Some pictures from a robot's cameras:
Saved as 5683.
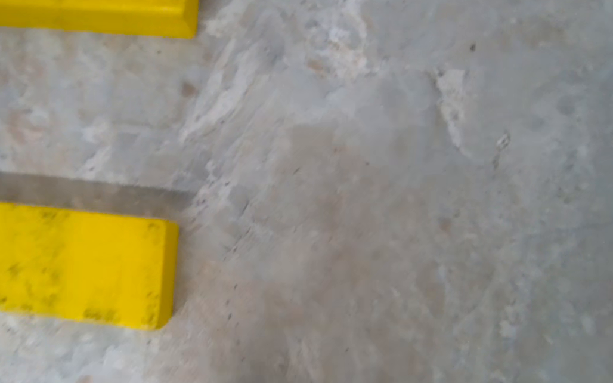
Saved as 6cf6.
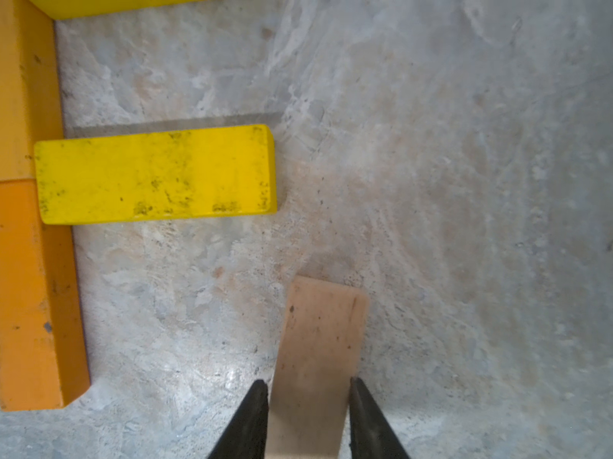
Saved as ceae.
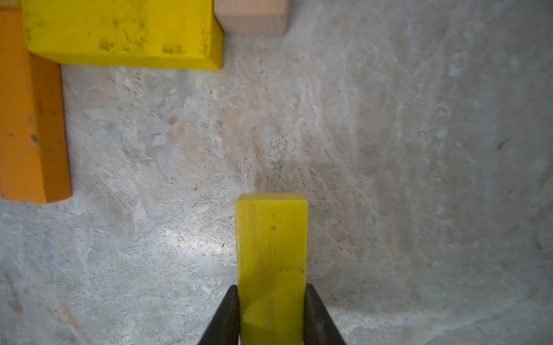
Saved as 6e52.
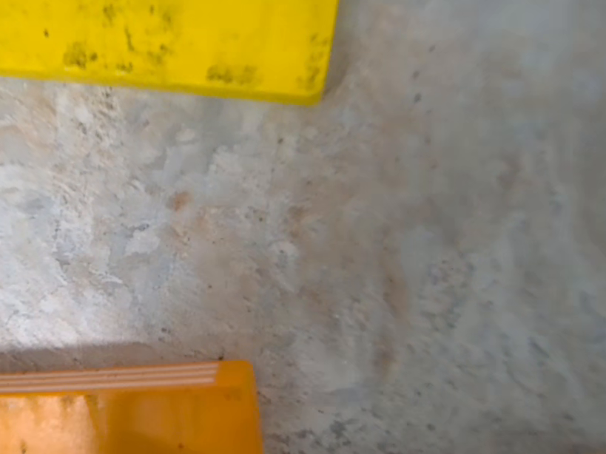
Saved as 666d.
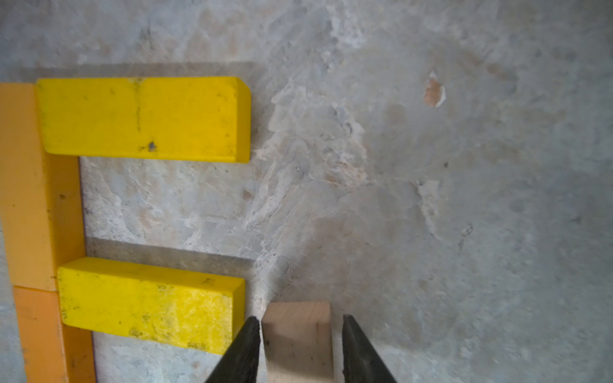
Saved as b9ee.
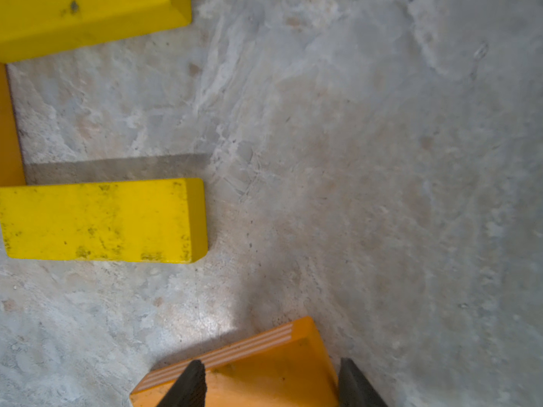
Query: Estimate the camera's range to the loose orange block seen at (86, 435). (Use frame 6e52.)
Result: Around 4.0 inches.
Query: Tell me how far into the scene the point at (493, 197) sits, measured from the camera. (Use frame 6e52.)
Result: 4.6 inches.
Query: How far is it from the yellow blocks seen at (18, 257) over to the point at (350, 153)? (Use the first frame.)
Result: Roughly 4.1 inches.
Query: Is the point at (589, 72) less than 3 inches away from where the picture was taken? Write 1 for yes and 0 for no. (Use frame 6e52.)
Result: 0
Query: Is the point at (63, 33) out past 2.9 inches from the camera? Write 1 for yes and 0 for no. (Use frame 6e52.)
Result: 1
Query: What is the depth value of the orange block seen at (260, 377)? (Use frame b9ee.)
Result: Somewhere near 3.7 inches.
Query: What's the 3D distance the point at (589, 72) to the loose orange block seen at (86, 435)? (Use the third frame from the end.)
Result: Close to 4.8 inches.
